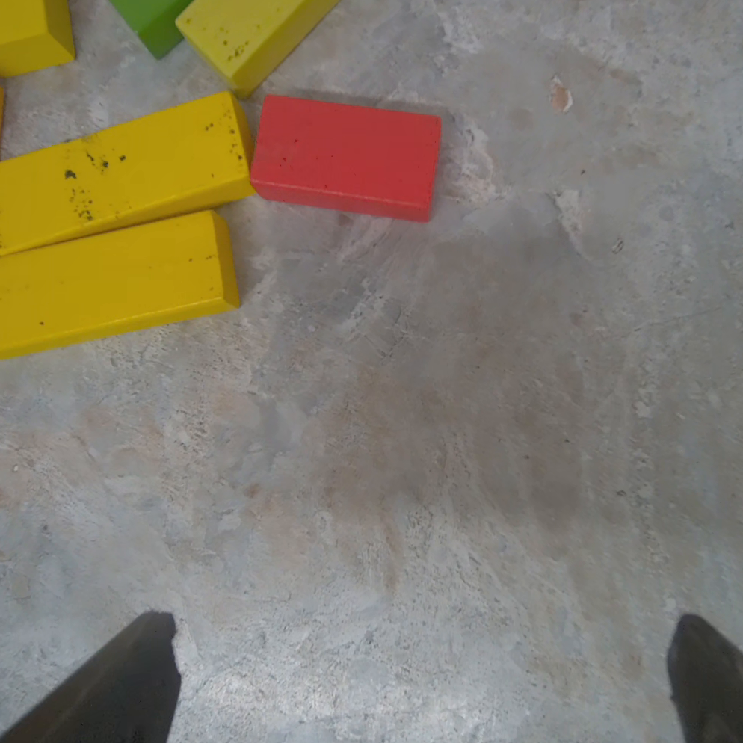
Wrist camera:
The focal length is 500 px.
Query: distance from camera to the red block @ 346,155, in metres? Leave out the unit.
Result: 0.167
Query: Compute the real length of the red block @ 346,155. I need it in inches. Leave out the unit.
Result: 2.4
